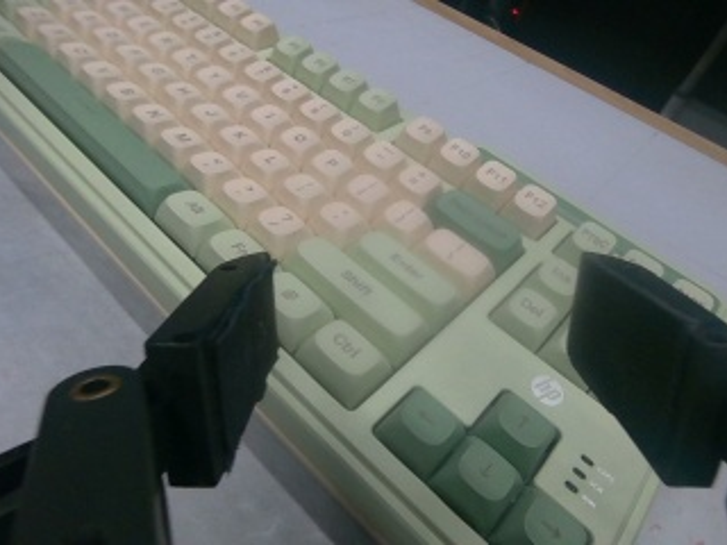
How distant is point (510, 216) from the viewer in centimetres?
19.3

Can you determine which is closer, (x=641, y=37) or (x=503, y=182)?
(x=503, y=182)

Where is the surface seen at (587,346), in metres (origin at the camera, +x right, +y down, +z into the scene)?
(0.043, 0.014, 0.092)

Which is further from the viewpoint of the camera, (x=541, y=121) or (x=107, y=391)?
(x=541, y=121)

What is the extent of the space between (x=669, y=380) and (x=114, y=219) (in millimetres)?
164

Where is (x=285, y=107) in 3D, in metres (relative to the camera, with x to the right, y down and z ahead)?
(-0.034, -0.072, 0.217)

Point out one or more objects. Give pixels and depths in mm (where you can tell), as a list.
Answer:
- counter (632, 107)
- dark green arrow keys (473, 448): 124 mm

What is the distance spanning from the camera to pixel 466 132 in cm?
30.2

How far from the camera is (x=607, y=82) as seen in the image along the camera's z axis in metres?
1.50

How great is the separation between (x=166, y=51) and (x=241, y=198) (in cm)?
11.1

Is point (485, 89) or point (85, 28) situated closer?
point (85, 28)

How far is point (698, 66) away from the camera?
129.3cm

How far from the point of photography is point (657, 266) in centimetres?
17.6

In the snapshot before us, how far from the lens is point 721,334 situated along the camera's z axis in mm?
66

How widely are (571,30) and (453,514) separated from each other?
5.764 ft

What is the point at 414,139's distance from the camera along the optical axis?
0.21 meters

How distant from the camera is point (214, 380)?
2.80 inches

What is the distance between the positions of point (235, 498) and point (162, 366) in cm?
8.0
